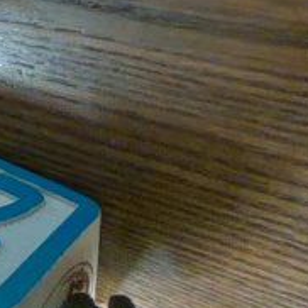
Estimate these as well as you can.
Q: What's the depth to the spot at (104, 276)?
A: About 10.8 cm
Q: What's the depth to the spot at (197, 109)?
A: About 8.1 cm
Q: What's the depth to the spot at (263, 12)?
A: About 7.0 cm
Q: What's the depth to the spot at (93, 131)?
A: About 9.1 cm
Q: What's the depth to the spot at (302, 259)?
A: About 8.6 cm
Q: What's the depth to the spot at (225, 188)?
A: About 8.5 cm
